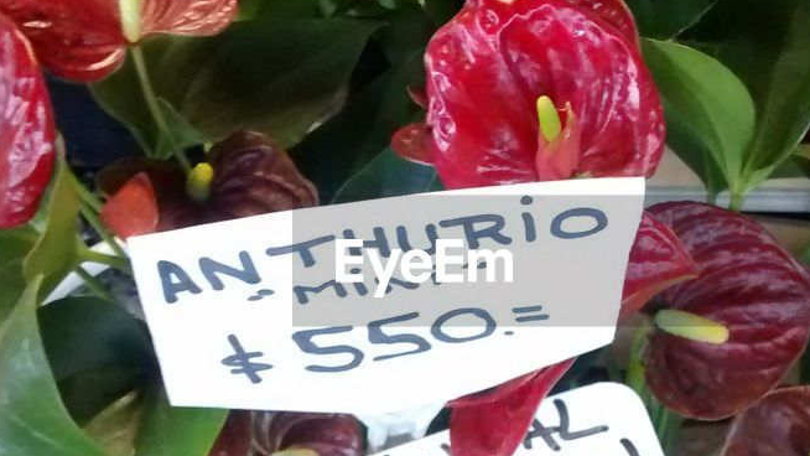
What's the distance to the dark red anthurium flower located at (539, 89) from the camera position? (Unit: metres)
0.563 metres
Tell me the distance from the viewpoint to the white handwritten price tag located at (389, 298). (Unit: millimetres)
567 millimetres
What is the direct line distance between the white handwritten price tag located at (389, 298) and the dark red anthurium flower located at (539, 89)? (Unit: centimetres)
8.0 centimetres
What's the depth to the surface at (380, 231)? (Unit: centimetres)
56.0 centimetres
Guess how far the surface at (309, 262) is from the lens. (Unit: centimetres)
56.4 centimetres
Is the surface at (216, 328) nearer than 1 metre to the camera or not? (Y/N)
Y
